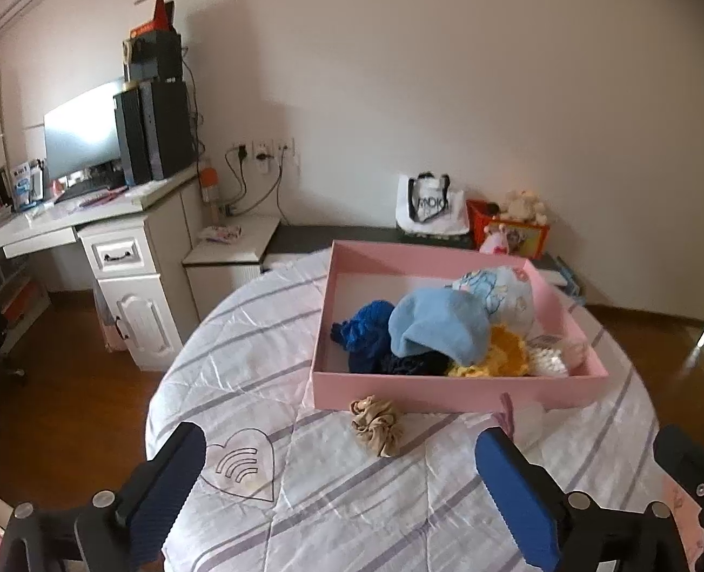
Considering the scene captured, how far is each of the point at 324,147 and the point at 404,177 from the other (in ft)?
1.163

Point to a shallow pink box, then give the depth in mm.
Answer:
(451, 391), 269 mm

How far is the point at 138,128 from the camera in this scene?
2.990 feet

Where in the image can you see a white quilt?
(338, 524)

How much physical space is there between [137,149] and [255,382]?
1.095 meters

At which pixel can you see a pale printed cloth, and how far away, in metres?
(505,291), 0.327 metres

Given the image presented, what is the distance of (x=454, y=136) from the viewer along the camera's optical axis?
128.7cm

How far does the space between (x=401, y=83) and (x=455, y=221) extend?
0.611m

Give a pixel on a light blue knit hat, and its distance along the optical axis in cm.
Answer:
(438, 329), 26.9 cm

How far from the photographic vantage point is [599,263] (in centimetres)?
158.0

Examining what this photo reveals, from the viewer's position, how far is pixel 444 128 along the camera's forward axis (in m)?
1.272

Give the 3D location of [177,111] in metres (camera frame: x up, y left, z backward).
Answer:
(0.701, 0.651, -1.047)

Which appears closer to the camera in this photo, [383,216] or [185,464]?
[185,464]

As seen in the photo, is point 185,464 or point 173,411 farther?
point 173,411

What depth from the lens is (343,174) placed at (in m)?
1.384

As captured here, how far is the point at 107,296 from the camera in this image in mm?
1024

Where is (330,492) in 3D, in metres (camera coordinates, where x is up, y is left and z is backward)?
(-0.156, 0.015, -0.222)

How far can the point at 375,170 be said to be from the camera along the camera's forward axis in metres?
1.376

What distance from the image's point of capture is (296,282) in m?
0.476

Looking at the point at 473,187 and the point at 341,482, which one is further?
the point at 473,187

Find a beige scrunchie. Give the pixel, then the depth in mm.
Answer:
(377, 424), 247 mm

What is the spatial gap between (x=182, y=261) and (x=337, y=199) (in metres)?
0.696
